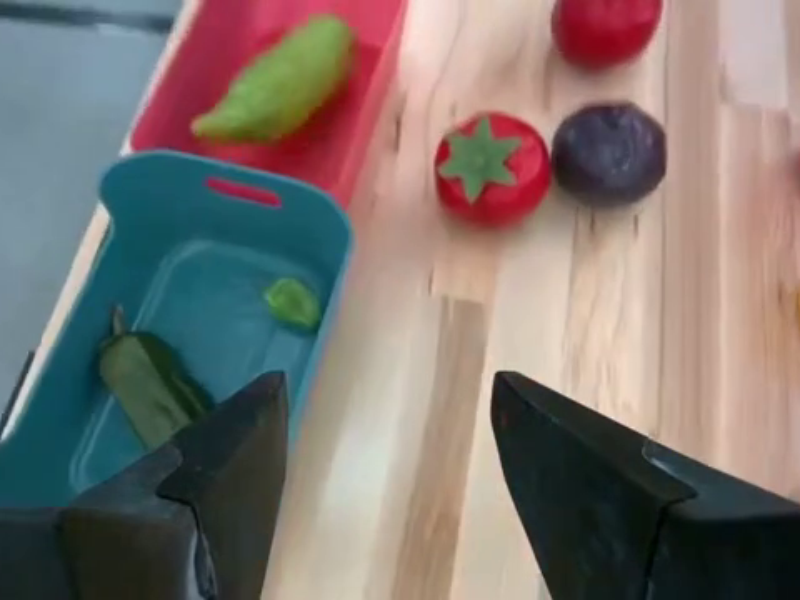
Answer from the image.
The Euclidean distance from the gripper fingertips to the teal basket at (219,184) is 218 mm.
